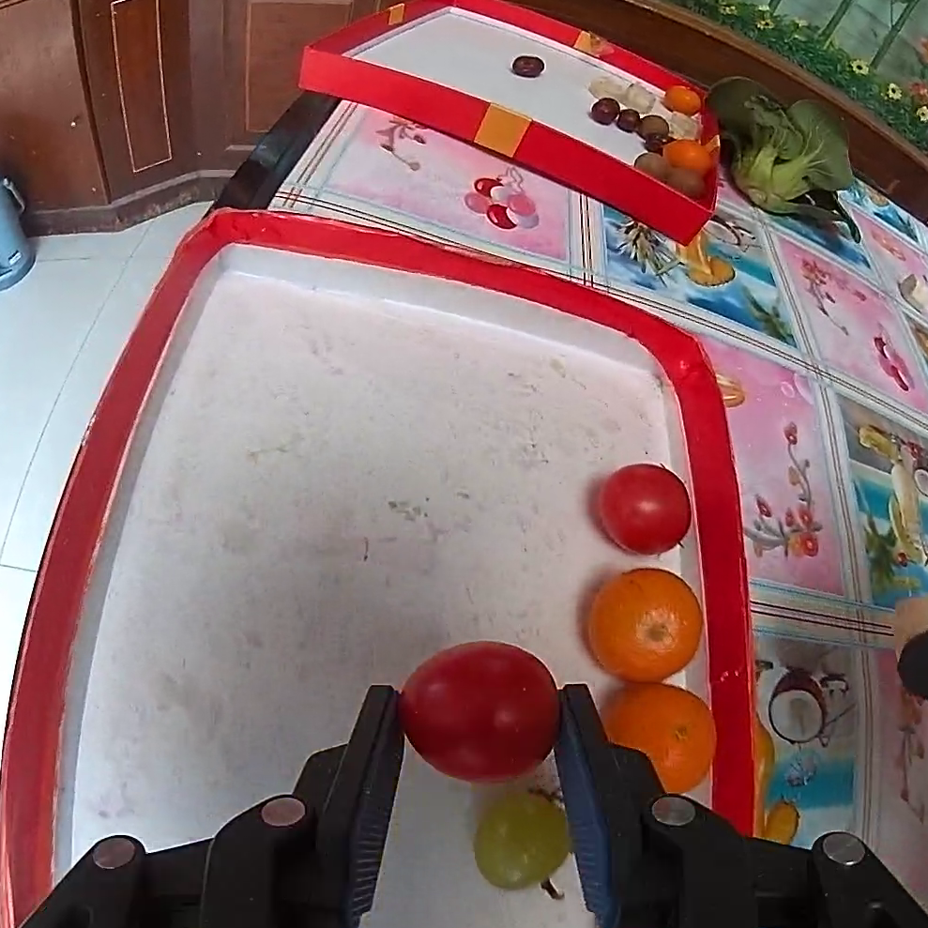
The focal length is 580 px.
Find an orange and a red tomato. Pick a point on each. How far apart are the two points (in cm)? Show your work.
Orange: at (643, 616), depth ≈ 16.2 cm
Red tomato: at (481, 705), depth ≈ 10.5 cm
Offset in the image plane ≈ 4.8 cm
Depth offset = 16.2 - 10.5 = 5.7 cm
Total distance = sqrt(offset in the image plane^2 + depth offset^2) = sqrt(4.8^2 + 5.7^2) = 7.5 cm
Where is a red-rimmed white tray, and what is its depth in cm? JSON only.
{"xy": [429, 61], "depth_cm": 30.0}
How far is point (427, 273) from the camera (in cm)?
19.7
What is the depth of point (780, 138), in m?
0.288
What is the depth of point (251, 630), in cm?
15.4
